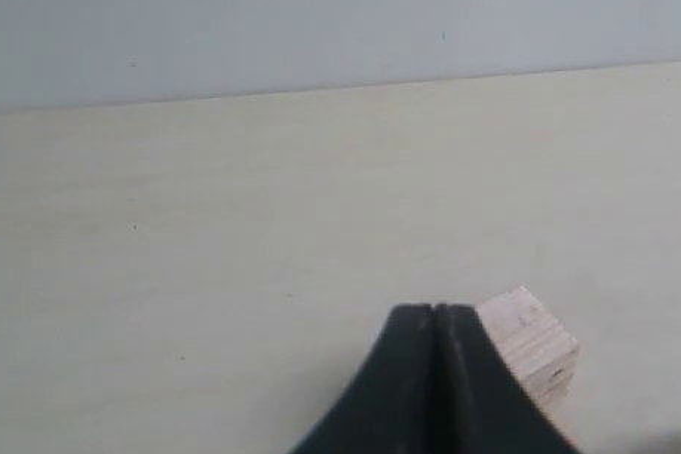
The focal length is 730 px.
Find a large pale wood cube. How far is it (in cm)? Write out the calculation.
Position in the image: (539, 349)
Opposite edges: (494, 296), (568, 386)
Size in the image = sqrt((568 - 494)^2 + (386 - 296)^2) = 117 px
Real size: about 6.0 cm
Distance from the camera = focal length * real size / size in the image = 730 * 6.0 / 117 = 37.4 cm
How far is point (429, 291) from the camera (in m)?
0.459
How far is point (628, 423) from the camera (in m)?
0.396
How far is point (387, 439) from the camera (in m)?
0.077
